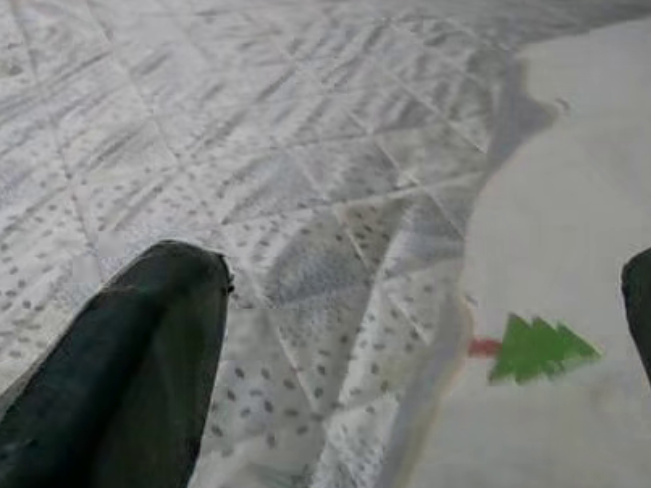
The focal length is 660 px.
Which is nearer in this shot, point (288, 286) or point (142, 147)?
point (288, 286)

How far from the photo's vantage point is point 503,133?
50.5 centimetres

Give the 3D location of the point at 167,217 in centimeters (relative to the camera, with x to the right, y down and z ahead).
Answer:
(-13.3, -2.3, 57.2)

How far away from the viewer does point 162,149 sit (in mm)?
657

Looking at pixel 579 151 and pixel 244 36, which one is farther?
pixel 244 36

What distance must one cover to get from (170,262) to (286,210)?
496 mm

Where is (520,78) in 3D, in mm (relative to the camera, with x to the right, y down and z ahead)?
(168, -142, 551)

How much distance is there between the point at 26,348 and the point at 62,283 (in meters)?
0.063

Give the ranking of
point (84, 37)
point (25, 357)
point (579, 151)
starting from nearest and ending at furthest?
point (579, 151) < point (25, 357) < point (84, 37)

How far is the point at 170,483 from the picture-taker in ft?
0.266

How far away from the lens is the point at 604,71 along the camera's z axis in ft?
1.541

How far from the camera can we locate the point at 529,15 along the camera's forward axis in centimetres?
98.8

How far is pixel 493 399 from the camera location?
0.285 metres

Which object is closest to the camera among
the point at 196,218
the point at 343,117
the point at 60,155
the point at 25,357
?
the point at 25,357

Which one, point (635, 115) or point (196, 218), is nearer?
point (635, 115)

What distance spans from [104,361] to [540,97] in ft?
1.570

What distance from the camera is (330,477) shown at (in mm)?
390

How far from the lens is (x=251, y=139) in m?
0.676

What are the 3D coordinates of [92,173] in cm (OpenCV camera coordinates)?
(-21.1, -6.4, 62.2)

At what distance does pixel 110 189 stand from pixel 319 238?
194 mm

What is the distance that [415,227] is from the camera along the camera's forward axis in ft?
1.893

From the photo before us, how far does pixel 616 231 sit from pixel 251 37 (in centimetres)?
66.6
